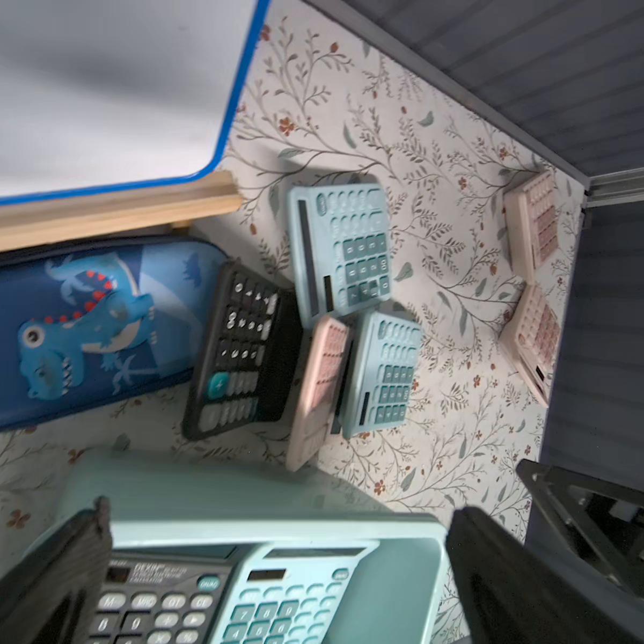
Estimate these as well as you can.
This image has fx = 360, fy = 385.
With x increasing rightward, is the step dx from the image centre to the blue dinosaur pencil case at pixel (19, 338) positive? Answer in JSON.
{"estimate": "no"}
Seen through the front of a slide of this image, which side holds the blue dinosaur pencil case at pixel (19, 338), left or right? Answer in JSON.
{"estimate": "left"}
